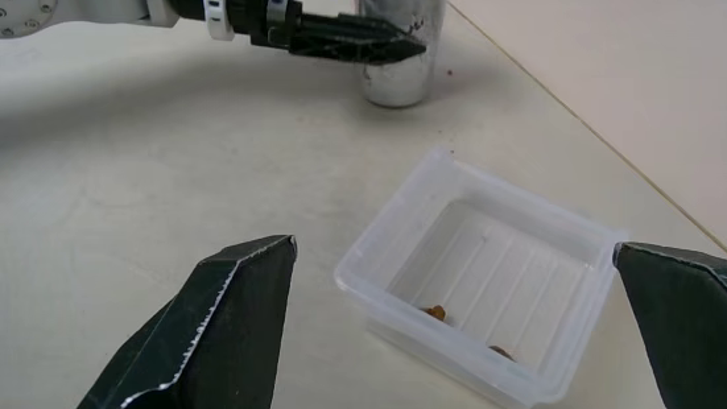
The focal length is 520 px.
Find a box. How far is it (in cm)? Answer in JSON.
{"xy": [482, 285], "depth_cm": 25.3}
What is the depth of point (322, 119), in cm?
32.2
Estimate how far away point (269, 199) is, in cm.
27.7
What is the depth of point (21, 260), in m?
0.24
